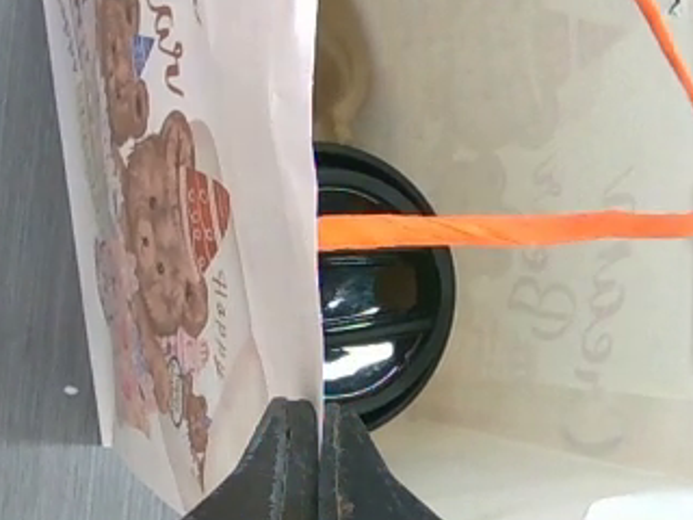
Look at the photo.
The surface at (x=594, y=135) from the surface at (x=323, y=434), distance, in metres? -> 0.157
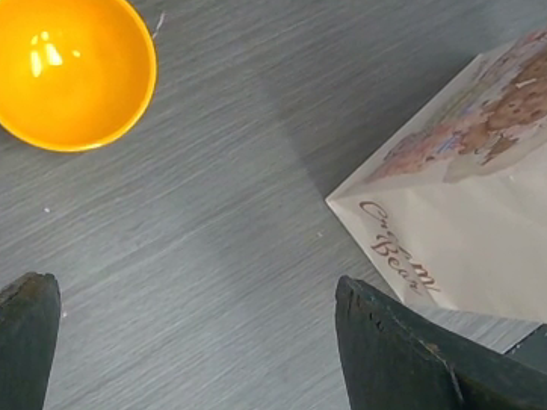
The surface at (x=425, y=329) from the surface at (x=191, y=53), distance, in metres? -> 0.377
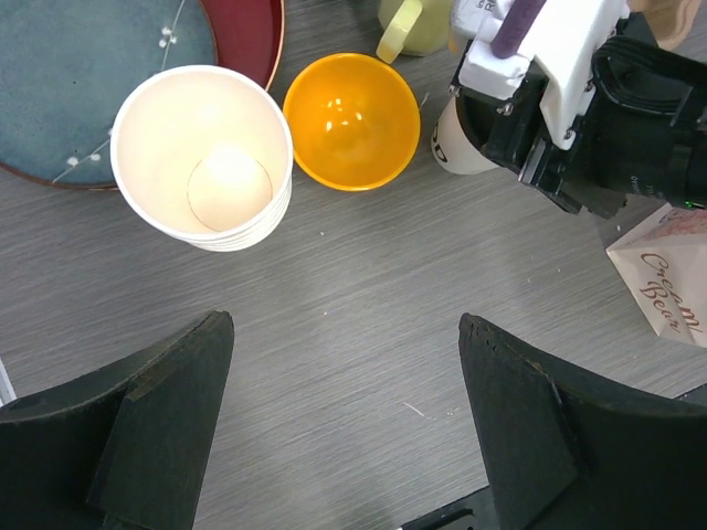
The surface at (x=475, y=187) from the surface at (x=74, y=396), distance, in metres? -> 0.399
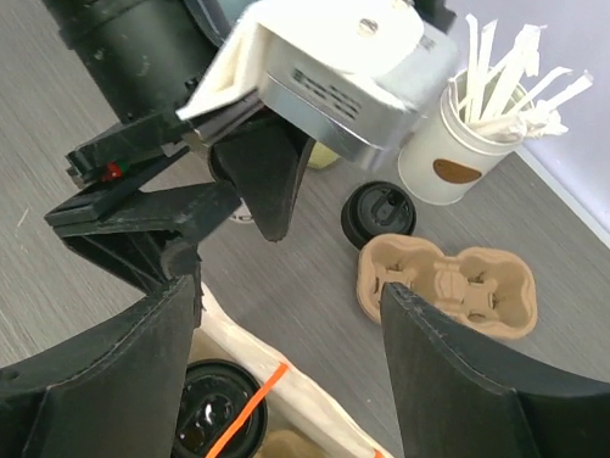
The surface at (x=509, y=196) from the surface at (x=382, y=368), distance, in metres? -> 0.313
